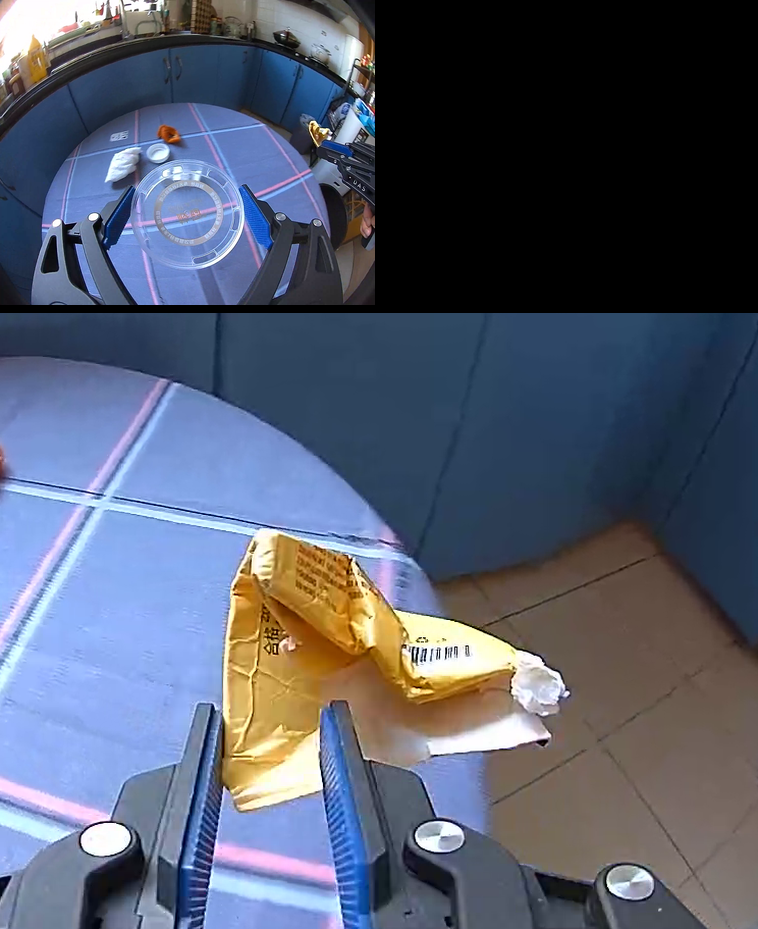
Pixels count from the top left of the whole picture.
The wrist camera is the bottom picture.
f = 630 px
Does the spot at pixel column 6, row 739 fall at a range of less than 40 cm from the camera? Write 1 for yes and 0 for no.
=> 1
What is the range offset of the spot at pixel column 683, row 353 behind the spot at pixel column 562, row 891? [cm] Tell me briefly.
=> 96.9 cm.
What's the z-distance of the crumpled yellow mailer bag @ column 323, row 634 from the camera? [cm] Tell me briefly.
=> Looks like 12.9 cm.
Relative to the spot at pixel column 86, row 581, how far back does the spot at pixel column 487, row 608 sit? [cm] Tell me briefly.
=> Close to 91.4 cm.
If I'm looking through this camera, how far away is the spot at pixel column 100, row 367? [cm] Tell me briefly.
=> It's about 39.0 cm away.
